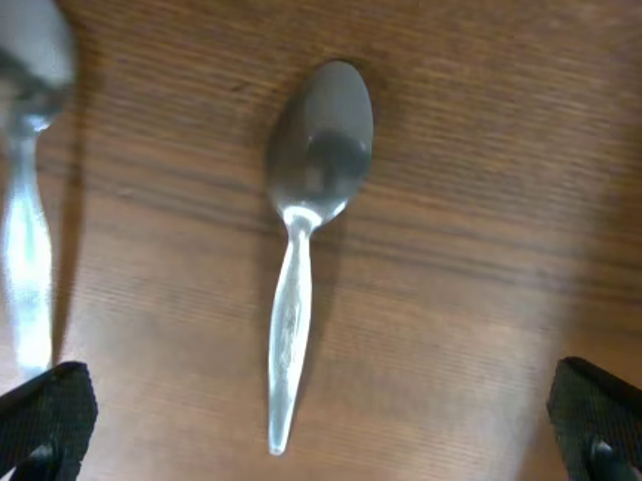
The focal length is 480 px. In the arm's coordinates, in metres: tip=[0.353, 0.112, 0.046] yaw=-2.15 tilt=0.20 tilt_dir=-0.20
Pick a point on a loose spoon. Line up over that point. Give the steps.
Loose spoon: at (312, 214)
Going straight down, the gripper lands at: (337, 275)
Gap right in the picture ≈ -0.006 m
Gap up in the picture ≈ 0.021 m
Picture right, in the arm's axes = (cos(yaw), sin(yaw)) = (cos(-2.15), sin(-2.15)) = (-0.547, -0.837)
Picture up, in the arm's axes = (-sin(yaw), cos(yaw)) = (0.837, -0.547)
Move = gap right × picture right + gap up × picture up = -0.006 × (-0.547, -0.837) + 0.021 × (0.837, -0.547) = (0.021, -0.006) m
Goal = tip + move = (0.353, 0.112) + (0.021, -0.006) = (0.374, 0.106) m
Length of the move = √(0.021² + (-0.006)²) = 0.022 m
Lined up to begin with (within 0.02 m)? 0.022 ≥ 0.02, so no
